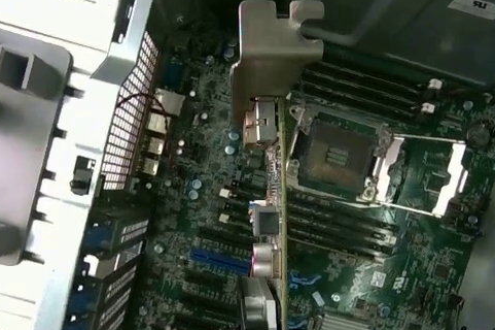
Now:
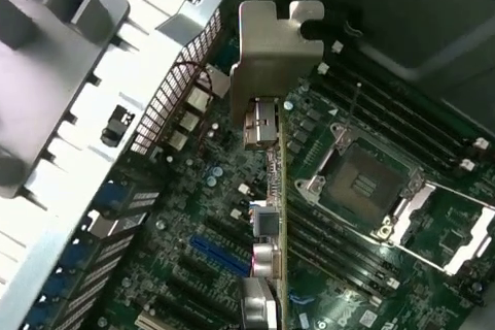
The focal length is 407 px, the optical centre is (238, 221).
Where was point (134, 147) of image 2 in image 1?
[109, 187]
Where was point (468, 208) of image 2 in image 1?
[442, 148]
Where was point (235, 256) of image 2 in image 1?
[236, 257]
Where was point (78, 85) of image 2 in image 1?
[46, 142]
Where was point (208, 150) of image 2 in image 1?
[181, 166]
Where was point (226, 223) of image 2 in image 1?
[218, 229]
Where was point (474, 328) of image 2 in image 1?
[482, 259]
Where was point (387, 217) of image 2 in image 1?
[367, 179]
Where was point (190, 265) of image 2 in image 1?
[197, 278]
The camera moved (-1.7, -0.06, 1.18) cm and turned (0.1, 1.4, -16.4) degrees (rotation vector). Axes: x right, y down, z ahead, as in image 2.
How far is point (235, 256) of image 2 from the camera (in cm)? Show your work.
Same point in image 1: (236, 257)
Lens distortion: small
Corrected for the turn = (236, 257) rotated by (-0.1, -1.4, 16.4) degrees = (216, 254)
Parallax in x = 216 - 235 = -19 px
Pixels from centre = 216 - 238 = -22 px
Depth = (focal length * move right - pixels from centre * move ahead) / parallax = (407 * (-1.7) - (-22) * 1.18) / (-19) = (-691.9 - (-25.96)) / (-19) = -665.94 / (-19) = 35.0 cm
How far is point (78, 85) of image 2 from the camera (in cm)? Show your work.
Same point in image 1: (46, 142)
Lens distortion: small
Corrected for the turn = (46, 142) rotated by (-0.1, -1.4, 16.4) degrees = (64, 89)
Parallax in x = 64 - 78 = -14 px
Pixels from centre = 64 - 238 = -174 px
Depth = (focal length * move right - pixels from centre * move ahead) / parallax = (407 * (-1.7) - (-174) * 1.18) / (-14) = (-691.9 - (-205.32)) / (-14) = -486.58 / (-14) = 34.8 cm
